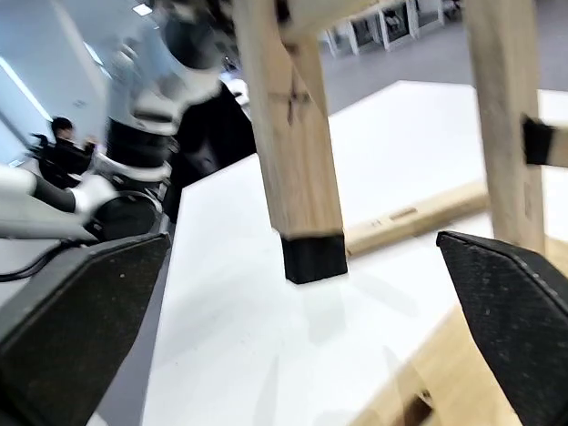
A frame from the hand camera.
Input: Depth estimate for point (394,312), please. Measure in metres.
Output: about 0.244 m
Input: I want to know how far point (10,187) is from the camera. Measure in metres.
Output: about 0.251 m
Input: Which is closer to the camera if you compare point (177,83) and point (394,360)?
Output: point (394,360)
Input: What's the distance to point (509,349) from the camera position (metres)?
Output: about 0.062 m
